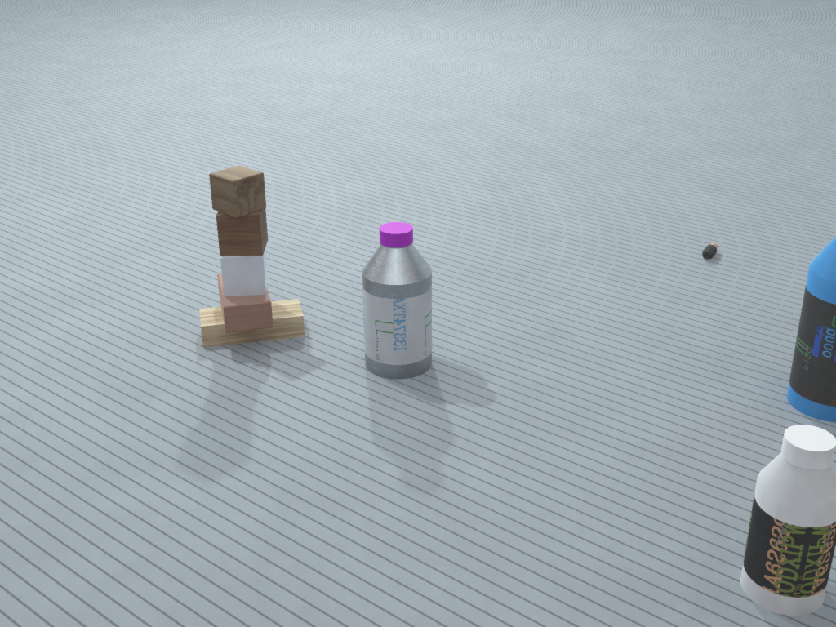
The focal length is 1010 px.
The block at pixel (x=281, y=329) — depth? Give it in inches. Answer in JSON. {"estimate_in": 39}
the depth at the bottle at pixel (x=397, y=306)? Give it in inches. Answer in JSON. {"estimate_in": 35}
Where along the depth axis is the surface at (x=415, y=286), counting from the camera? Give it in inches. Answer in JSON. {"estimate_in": 35}
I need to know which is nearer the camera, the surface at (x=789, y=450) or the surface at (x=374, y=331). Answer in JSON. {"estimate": "surface at (x=789, y=450)"}
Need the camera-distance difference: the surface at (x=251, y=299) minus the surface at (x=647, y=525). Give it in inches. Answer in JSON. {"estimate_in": 9}
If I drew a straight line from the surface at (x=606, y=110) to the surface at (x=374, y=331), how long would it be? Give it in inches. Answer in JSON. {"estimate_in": 41}
